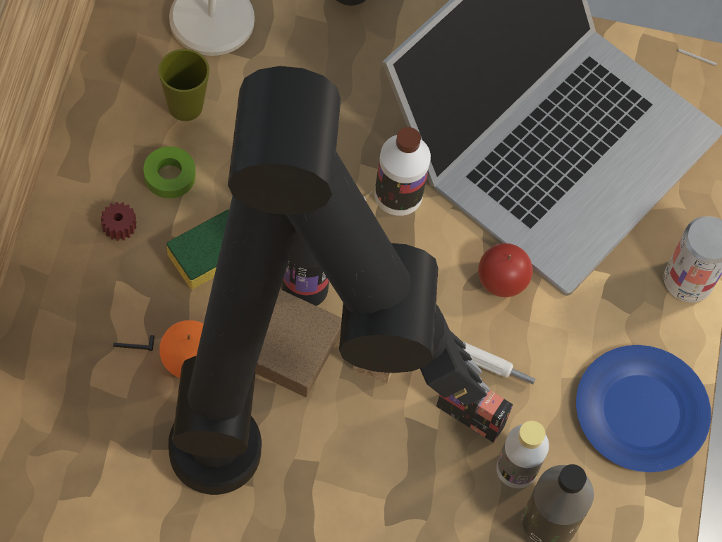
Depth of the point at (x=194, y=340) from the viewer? 210 cm
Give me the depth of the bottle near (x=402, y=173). 217 cm
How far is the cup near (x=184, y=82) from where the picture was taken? 231 cm
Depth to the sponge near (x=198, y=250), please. 219 cm
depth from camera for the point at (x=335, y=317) 216 cm
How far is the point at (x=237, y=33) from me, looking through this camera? 235 cm
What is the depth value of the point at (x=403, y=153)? 216 cm
